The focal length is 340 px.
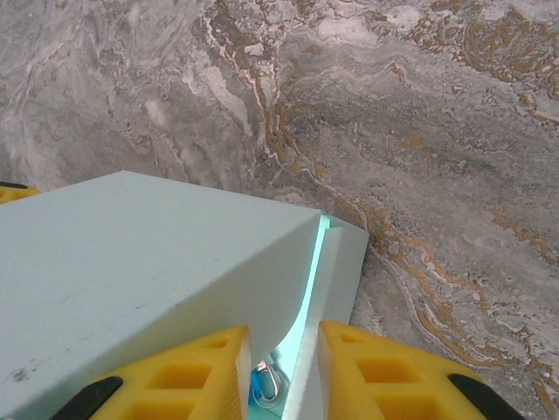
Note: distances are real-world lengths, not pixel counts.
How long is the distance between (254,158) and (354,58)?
79 mm

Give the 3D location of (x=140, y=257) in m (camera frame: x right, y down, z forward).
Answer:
(-0.041, 0.014, 0.098)

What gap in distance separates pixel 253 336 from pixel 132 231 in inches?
2.13

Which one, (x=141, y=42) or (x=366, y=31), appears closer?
(x=366, y=31)

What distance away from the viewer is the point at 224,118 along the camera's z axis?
0.739 ft

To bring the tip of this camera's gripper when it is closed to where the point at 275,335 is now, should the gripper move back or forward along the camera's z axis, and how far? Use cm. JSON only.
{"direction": "forward", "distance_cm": 3.2}

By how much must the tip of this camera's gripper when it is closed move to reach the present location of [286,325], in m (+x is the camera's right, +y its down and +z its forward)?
(0.001, 0.009, 0.038)

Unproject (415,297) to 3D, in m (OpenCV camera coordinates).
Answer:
(0.059, 0.038, 0.148)

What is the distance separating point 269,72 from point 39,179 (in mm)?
293

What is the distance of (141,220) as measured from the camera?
125 millimetres

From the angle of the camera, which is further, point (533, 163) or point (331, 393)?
point (533, 163)

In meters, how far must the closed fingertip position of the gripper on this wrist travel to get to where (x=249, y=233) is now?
0.036

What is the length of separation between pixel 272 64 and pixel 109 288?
17.1 cm

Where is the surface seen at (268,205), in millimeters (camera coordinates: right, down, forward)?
(-5, -2, 137)

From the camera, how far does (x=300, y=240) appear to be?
124 mm

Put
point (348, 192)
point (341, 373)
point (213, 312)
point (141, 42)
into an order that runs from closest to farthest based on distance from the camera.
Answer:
point (341, 373) < point (213, 312) < point (348, 192) < point (141, 42)

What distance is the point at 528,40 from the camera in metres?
0.139

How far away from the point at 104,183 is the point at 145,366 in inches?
5.31

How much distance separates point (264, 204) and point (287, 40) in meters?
0.122

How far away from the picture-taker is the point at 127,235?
112 millimetres

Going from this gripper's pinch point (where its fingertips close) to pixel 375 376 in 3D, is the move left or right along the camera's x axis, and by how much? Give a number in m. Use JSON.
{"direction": "right", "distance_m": 0.019}

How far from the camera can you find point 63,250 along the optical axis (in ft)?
0.337

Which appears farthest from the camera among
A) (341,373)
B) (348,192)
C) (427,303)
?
(348,192)

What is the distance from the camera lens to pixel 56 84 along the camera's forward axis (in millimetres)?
369

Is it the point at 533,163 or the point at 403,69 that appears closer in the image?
the point at 533,163

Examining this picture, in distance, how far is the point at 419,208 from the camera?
15.3cm

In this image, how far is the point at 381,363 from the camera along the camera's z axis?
7.2cm
